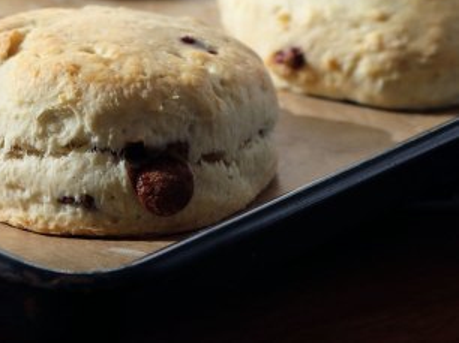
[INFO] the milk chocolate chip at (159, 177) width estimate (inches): 0.5
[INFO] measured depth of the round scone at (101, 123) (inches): 17.5
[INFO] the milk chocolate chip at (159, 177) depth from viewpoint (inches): 17.4
